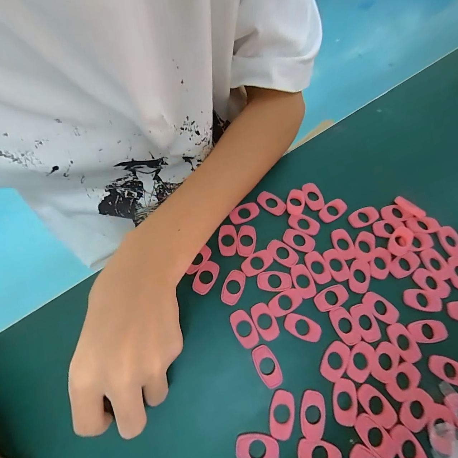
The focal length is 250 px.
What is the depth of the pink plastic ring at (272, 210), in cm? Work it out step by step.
Endpoints: (258, 194), (284, 212)
Actual size: about 3.4 cm
Apparent size = sqrt((284 - 258)^2 + (212 - 194)^2) = 32 px
Depth = focal length * actual size / apparent size = 250 * 3.4 / 32 = 26.6 cm
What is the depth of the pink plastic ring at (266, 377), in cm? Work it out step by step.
Endpoints: (257, 346), (277, 386)
Actual size: about 3.8 cm
Apparent size = sqrt((277 - 257)^2 + (386 - 346)^2) = 45 px
Depth = focal length * actual size / apparent size = 250 * 3.8 / 45 = 21.1 cm
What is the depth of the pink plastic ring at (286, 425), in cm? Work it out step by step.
Endpoints: (282, 389), (280, 440)
Actual size: about 4.0 cm
Apparent size = sqrt((282 - 280)^2 + (440 - 389)^2) = 51 px
Depth = focal length * actual size / apparent size = 250 * 4.0 / 51 = 19.6 cm
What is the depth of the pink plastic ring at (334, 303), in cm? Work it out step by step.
Endpoints: (315, 306), (346, 290)
Actual size: about 3.2 cm
Apparent size = sqrt((346 - 315)^2 + (306 - 290)^2) = 35 px
Depth = focal length * actual size / apparent size = 250 * 3.2 / 35 = 22.9 cm
